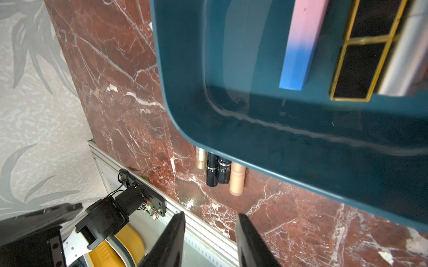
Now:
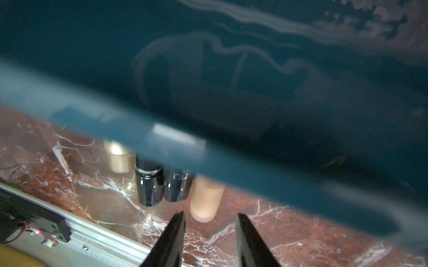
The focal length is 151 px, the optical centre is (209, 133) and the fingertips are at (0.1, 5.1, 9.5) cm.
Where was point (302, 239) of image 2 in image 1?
[294, 218]
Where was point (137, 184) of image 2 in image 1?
[205, 177]
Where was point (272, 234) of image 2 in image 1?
[277, 214]
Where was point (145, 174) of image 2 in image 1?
[210, 169]
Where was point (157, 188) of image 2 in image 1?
[215, 178]
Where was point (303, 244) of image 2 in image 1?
[296, 222]
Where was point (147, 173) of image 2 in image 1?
[211, 169]
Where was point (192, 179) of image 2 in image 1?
[230, 173]
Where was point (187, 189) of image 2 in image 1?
[228, 179]
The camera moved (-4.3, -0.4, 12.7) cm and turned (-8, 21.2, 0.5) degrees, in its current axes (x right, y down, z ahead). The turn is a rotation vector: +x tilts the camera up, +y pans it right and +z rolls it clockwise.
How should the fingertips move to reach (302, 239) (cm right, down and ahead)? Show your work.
Same point in image 1: (294, 218)
Lens distortion: small
Corrected for the turn = (294, 218) rotated by (8, -21.2, -0.5) degrees = (228, 184)
Parallax in x = 228 − 302 = -74 px
Pixels from centre = 228 − 209 = 19 px
Depth = (focal length × move right − pixels from centre × move ahead) ÷ parallax = (151 × (-4.3) − 19 × 12.7) ÷ (-74) = (-649.3 − 241.3) ÷ (-74) = -890.6 ÷ (-74) = 12.0 cm
Right of the camera ≈ 7.4 cm
Down from the camera ≈ 7.9 cm
From the fingertips = (right, down, depth) − fingertips = (7.4, 7.9, 12.0) − (0.1, 5.1, 9.5) = (7.3, 2.8, 2.5) cm
Between the fingers? no
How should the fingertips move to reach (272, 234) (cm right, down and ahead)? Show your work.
Same point in image 1: (277, 214)
Lens distortion: small
Corrected for the turn = (277, 214) rotated by (8, -21.2, -0.5) degrees = (215, 183)
Parallax in x = 215 − 272 = -57 px
Pixels from centre = 215 − 209 = 6 px
Depth = (focal length × move right − pixels from centre × move ahead) ÷ parallax = (151 × (-4.3) − 6 × 12.7) ÷ (-57) = (-649.3 − 76.2) ÷ (-57) = -725.5 ÷ (-57) = 12.7 cm
Right of the camera ≈ 5.3 cm
Down from the camera ≈ 8.0 cm
From the fingertips = (right, down, depth) − fingertips = (5.3, 8.0, 12.7) − (0.1, 5.1, 9.5) = (5.2, 2.9, 3.2) cm
Between the fingers? no
